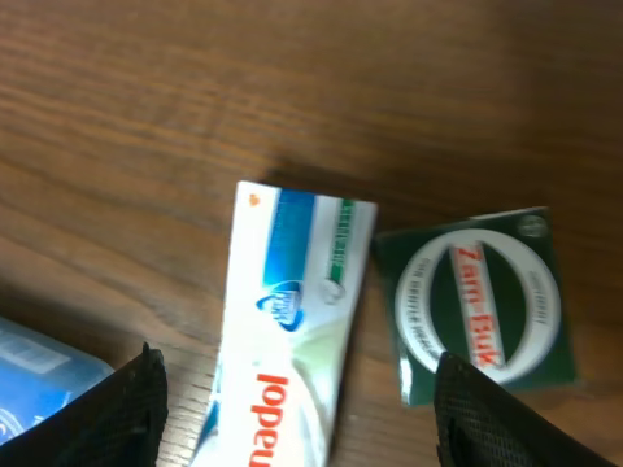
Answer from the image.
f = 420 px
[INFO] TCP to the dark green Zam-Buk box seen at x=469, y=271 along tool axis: 5.9 centimeters.
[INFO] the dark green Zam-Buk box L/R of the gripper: Right.
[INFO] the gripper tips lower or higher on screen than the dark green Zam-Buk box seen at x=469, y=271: Lower.
